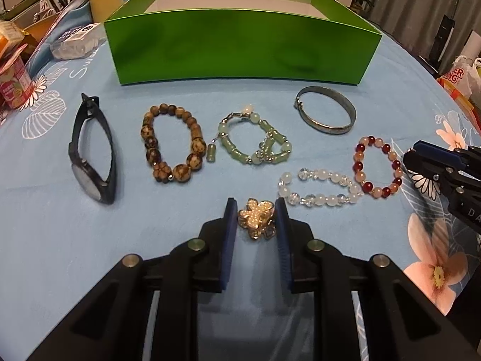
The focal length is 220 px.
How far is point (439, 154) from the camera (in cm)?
13.5
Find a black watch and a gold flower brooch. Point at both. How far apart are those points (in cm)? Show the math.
Black watch: pixel (92, 154), depth ~ 13.6 cm
Gold flower brooch: pixel (256, 217), depth ~ 12.1 cm
Gap across the image ~ 13.4 cm
Depth gap = 13.6 - 12.1 = 1.5 cm
Straight-line distance = sqrt(gap across the image**2 + depth gap**2) = sqrt(13.4**2 + 1.5**2) = 13.5 cm
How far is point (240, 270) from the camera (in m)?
0.11
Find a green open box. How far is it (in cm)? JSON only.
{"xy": [240, 48], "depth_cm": 18.1}
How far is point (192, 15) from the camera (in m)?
0.15
